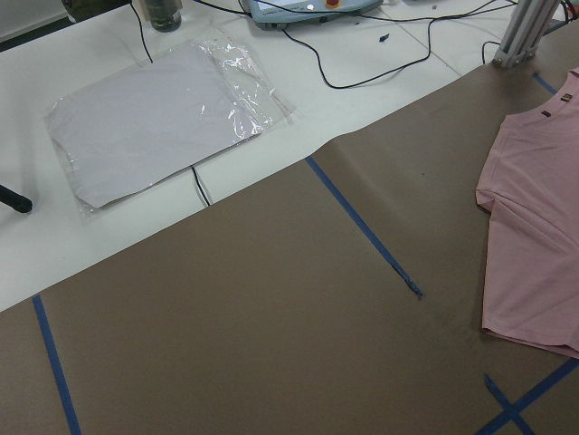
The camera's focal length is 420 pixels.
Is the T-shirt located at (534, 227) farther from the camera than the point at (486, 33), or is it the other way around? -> The point at (486, 33).
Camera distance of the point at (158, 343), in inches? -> Depth: 19.2 in.
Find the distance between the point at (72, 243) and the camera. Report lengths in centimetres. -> 67.6 cm, roughly.
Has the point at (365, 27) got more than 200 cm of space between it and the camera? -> No.
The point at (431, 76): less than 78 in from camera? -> Yes.
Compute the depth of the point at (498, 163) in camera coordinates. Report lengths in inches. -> Estimated at 23.4 in.
